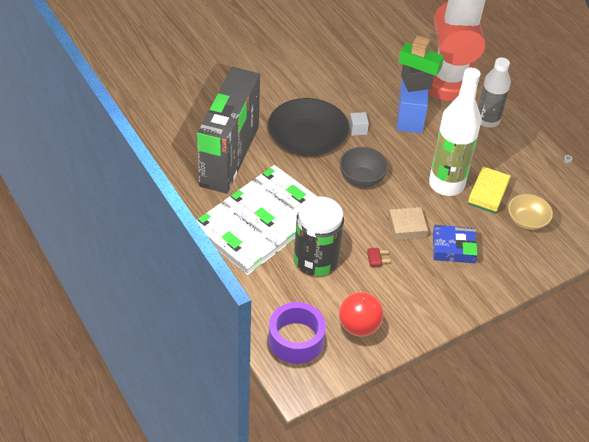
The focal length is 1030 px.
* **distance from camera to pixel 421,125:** 2.22 m.
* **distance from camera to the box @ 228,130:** 2.00 m.
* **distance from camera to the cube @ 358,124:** 2.20 m.
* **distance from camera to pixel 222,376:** 1.61 m.
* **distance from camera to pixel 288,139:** 2.20 m.
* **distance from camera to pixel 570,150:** 3.18 m.
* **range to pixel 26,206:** 2.80 m.
